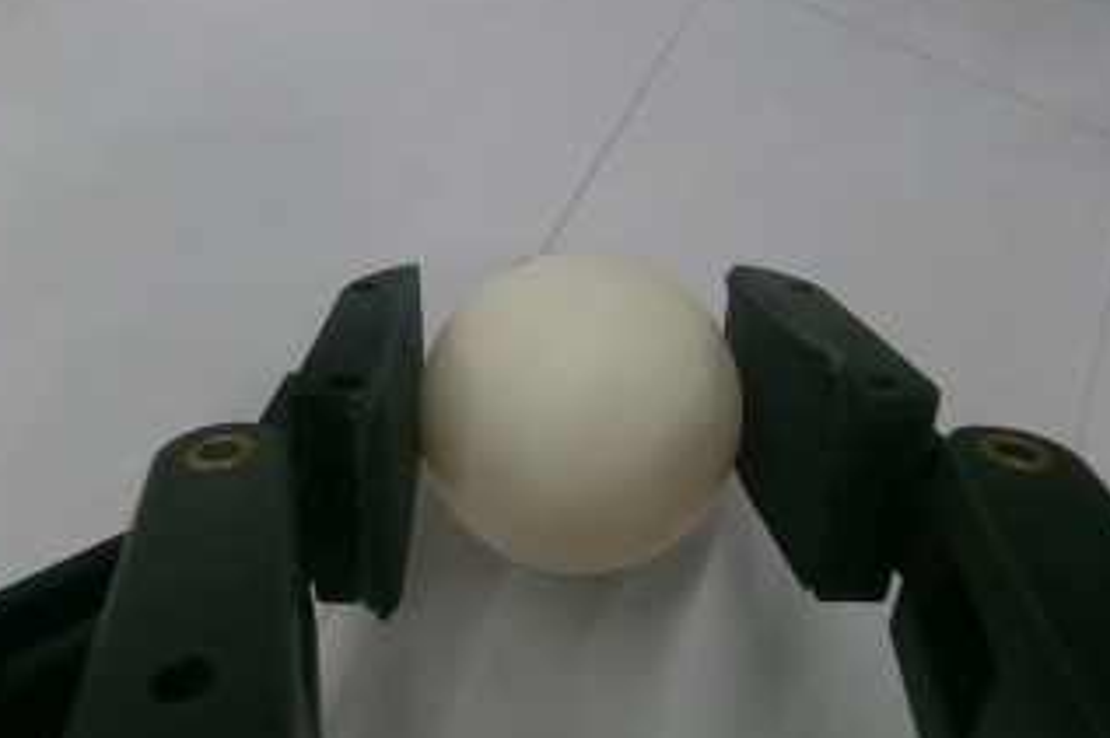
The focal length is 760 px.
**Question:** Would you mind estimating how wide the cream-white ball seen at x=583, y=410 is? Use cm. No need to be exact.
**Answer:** 4

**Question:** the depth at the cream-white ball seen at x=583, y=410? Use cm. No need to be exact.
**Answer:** 8

